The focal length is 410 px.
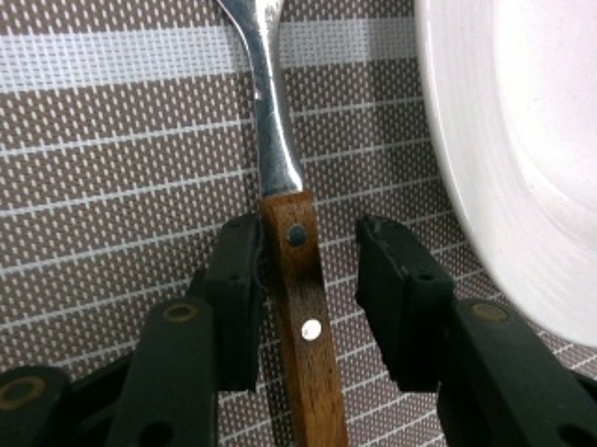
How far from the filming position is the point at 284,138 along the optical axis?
102mm

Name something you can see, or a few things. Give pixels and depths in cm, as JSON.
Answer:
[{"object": "fork", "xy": [293, 270], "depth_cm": 8.9}]

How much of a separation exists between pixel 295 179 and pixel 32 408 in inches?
2.49

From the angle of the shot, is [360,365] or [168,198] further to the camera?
[360,365]

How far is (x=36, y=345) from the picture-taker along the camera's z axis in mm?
92

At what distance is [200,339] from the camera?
61 millimetres

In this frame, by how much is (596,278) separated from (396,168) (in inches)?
2.76

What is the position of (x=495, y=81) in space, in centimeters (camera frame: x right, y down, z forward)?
(4.9, -3.6, 10.4)

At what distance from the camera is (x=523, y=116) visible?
0.135 m

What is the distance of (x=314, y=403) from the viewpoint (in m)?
0.096

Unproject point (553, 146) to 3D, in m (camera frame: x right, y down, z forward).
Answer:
(0.087, -0.026, 0.142)

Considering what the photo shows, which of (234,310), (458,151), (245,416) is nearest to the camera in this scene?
(234,310)

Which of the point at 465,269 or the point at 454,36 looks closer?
the point at 454,36

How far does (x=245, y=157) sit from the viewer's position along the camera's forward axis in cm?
10.4

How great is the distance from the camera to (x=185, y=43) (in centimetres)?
9.4

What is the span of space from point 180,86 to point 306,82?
34 millimetres

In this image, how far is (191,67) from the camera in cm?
9.5

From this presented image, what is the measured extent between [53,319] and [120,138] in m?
0.046
